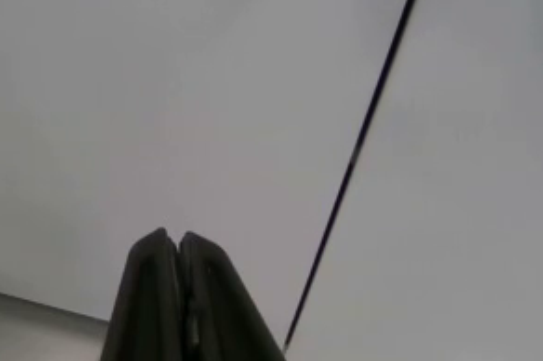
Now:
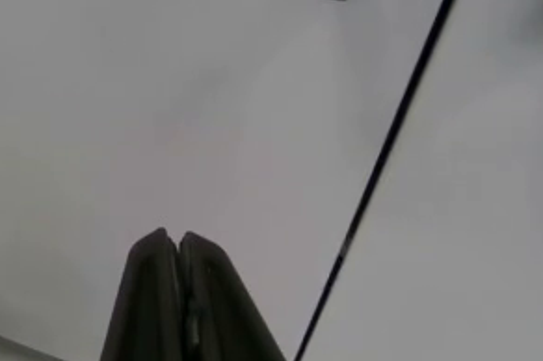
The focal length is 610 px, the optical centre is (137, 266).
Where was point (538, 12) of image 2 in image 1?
out of view
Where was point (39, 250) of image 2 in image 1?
[68, 191]
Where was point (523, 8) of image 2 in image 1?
out of view
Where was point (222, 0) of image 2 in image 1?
out of view
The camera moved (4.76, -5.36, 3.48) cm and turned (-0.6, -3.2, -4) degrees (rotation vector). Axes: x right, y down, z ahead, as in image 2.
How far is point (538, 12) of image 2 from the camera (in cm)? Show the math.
Same point in image 1: out of view, so can't triangulate
Estimated depth ≈ 18.6 cm
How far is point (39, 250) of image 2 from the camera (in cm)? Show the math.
Same point in image 1: (68, 191)
Lens distortion: small
With the camera's turn undone = (68, 191) rotated by (0.6, 3.2, 4) degrees = (108, 181)
Shift in x = 108 - 39 = 69 px
Pixels from centre = 108 - 137 = -29 px
Depth = (focal length * move right - pixels from centre * move ahead) / shift = (610 * 4.76 - (-29) * 3.48) / 69 = (2903.6 - (-100.92)) / 69 = 3004.52 / 69 = 43.5 cm
